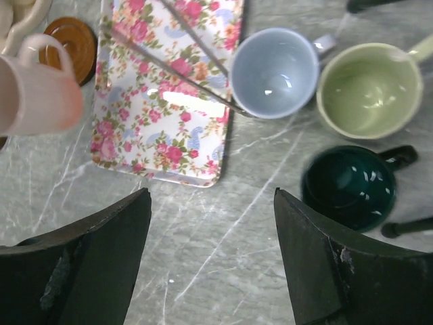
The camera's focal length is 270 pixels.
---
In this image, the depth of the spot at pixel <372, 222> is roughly 26 centimetres.
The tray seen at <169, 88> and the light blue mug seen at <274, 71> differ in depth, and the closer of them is the light blue mug.
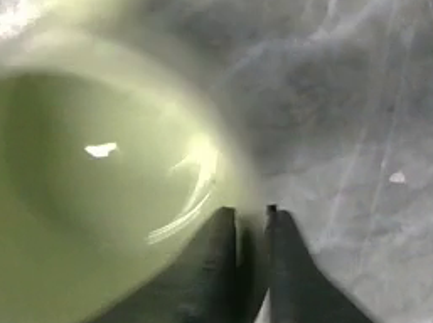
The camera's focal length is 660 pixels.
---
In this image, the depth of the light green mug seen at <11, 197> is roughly 19 centimetres.
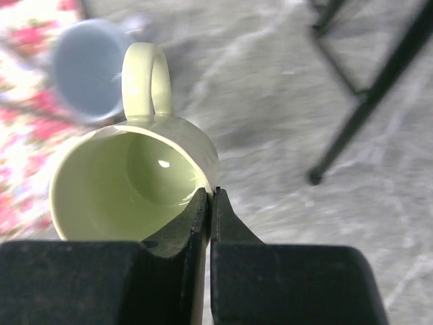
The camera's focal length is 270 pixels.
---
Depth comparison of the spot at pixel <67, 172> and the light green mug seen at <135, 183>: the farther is the light green mug seen at <135, 183>.
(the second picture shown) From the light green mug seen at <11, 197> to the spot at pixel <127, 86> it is 4 centimetres.
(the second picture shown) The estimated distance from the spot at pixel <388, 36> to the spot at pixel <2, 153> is 12 centimetres.
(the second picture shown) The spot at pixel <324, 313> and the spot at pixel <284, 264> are 2 centimetres apart.
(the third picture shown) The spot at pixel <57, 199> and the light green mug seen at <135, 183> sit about 6 centimetres from each other.
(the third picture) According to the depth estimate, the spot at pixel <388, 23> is 28 centimetres from the camera.
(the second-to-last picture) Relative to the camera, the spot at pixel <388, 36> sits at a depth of 21 centimetres.
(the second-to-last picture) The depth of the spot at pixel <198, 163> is 20 centimetres.
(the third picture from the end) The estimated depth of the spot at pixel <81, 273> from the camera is 8 centimetres.
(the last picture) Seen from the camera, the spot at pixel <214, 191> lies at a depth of 13 centimetres.
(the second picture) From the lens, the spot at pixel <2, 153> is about 18 centimetres away.
